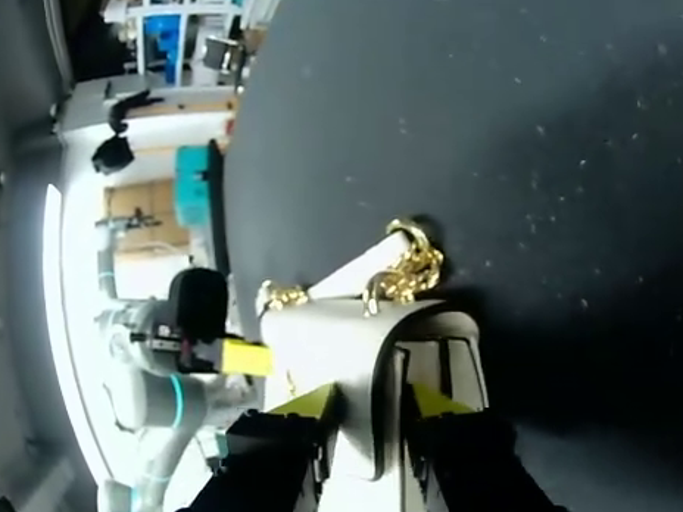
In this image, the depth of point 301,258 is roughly 26 cm.
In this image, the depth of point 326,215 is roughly 21 cm.
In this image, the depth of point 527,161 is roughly 8 cm.
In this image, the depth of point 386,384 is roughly 10 cm.
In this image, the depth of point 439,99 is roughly 11 cm.
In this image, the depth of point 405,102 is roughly 13 cm.
